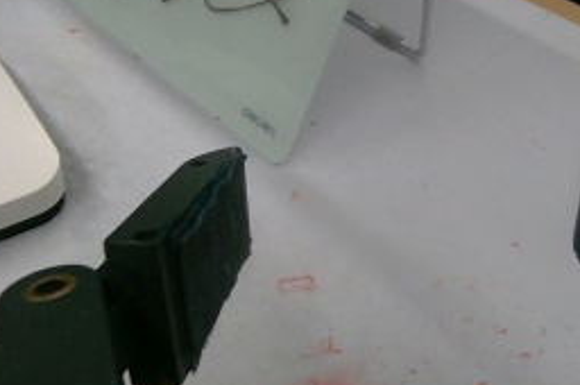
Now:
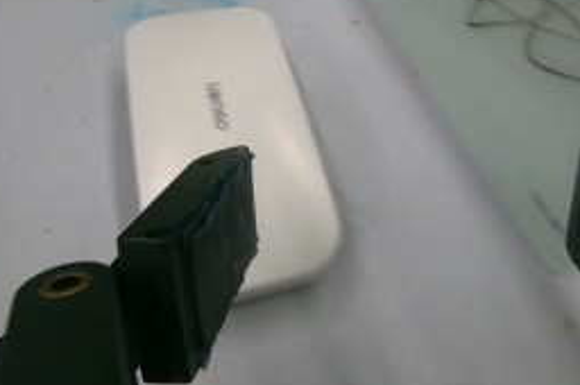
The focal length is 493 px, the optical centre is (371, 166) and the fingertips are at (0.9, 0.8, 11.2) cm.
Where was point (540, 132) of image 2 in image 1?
[232, 60]
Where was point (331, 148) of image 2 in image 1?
[59, 122]
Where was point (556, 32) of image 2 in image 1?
out of view
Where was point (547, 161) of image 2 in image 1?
[244, 81]
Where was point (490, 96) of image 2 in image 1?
[193, 49]
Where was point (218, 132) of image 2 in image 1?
out of view
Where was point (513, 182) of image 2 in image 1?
[227, 109]
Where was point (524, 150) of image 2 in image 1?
[227, 80]
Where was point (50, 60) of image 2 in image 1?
out of view
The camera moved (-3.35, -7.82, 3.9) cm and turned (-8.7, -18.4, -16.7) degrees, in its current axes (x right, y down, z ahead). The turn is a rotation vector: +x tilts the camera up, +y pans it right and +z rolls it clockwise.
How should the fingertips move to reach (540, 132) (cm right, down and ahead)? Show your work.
In image 1: (232, 60)
Lens distortion: small
Corrected for the turn = (232, 60) rotated by (8.7, 18.4, 16.7) degrees = (437, -31)
Disparity in y = -31 - 132 = -163 px
Pixels from centre = -31 - 166 = -197 px
Depth = (focal length * move down - pixels from centre * move ahead) / disparity = (493 * (-7.82) - (-197) * 3.9) / (-163) = (-3855.26 - (-768.3)) / (-163) = -3086.96 / (-163) = 18.9 cm
Right of the camera = (x - centre x) * depth / focal length = (540 - 371) * 18.9 / 493 = 6.5 cm
Down from the camera = (y - centre y) * depth / focal length = (132 - 166) * 18.9 / 493 = -1.3 cm
Offset = (right, down, depth) - fingertips = (6.5, -1.3, 18.9) - (0.9, 0.8, 11.2) = (5.6, -2.1, 7.7) cm
Would the fingertips close on that exact spot? no
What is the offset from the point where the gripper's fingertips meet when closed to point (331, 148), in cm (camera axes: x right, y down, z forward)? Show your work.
In image 1: (59, 122)
Lens distortion: small
Corrected for the turn = (59, 122) rotated by (8.7, 18.4, 16.7) degrees = (273, -3)
Disparity in y = -3 - 148 = -151 px
Pixels from centre = -3 - 166 = -169 px
Depth = (focal length * move down - pixels from centre * move ahead) / disparity = (493 * (-7.82) - (-169) * 3.9) / (-151) = (-3855.26 - (-659.1)) / (-151) = -3196.16 / (-151) = 21.2 cm
Right of the camera = (x - centre x) * depth / focal length = (331 - 371) * 21.2 / 493 = -1.7 cm
Down from the camera = (y - centre y) * depth / focal length = (148 - 166) * 21.2 / 493 = -0.8 cm
Offset = (right, down, depth) - fingertips = (-1.7, -0.8, 21.2) - (0.9, 0.8, 11.2) = (-2.6, -1.6, 10.0) cm
Would the fingertips close on that exact spot? no
